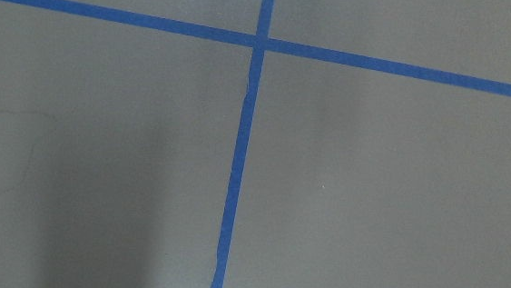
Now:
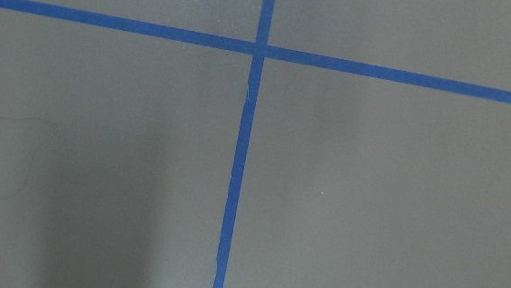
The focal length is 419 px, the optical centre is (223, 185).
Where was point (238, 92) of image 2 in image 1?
[238, 85]
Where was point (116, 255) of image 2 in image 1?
[116, 249]
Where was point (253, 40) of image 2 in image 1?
[254, 33]
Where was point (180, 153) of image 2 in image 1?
[180, 146]
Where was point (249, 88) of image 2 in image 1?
[249, 81]
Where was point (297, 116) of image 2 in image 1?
[297, 109]
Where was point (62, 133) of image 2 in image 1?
[61, 126]
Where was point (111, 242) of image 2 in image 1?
[110, 235]
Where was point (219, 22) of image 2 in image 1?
[219, 14]
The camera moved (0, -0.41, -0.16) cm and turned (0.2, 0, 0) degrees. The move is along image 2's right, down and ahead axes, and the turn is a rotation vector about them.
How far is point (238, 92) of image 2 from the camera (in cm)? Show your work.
In image 1: (238, 85)
Lens distortion: small
Without the rotation = (238, 85) rotated by (-0.2, 0, 0) degrees = (238, 87)
Parallax in y = 87 − 92 = -5 px, too small to triangulate
Depth by eye ≈ 35.1 cm
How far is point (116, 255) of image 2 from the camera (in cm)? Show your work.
In image 1: (116, 249)
Lens distortion: small
Without the rotation = (116, 249) rotated by (-0.2, 0, 0) degrees = (116, 250)
Parallax in y = 250 − 255 = -5 px, too small to triangulate
Depth by eye ≈ 35.0 cm
